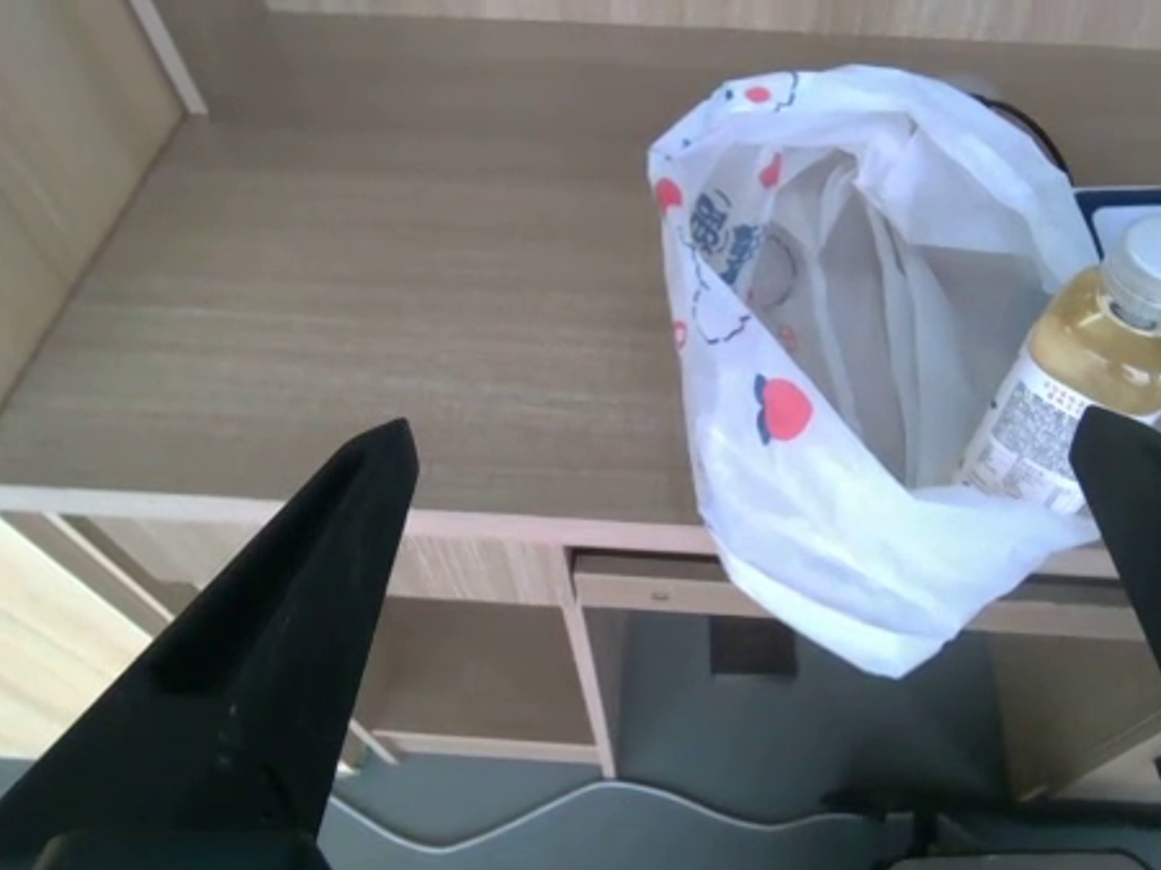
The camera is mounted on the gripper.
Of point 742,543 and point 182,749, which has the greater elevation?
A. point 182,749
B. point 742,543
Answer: A
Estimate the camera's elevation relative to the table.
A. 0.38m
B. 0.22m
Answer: A
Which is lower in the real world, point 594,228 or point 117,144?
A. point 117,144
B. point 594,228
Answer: B
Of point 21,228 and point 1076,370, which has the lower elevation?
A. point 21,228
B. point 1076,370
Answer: A
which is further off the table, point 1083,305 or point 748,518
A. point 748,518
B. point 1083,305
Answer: B
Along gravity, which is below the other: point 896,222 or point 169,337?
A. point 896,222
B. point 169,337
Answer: B
